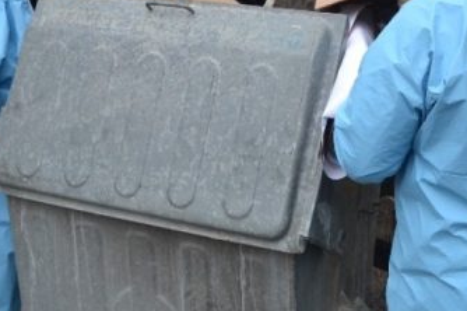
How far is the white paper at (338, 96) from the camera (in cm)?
210.7
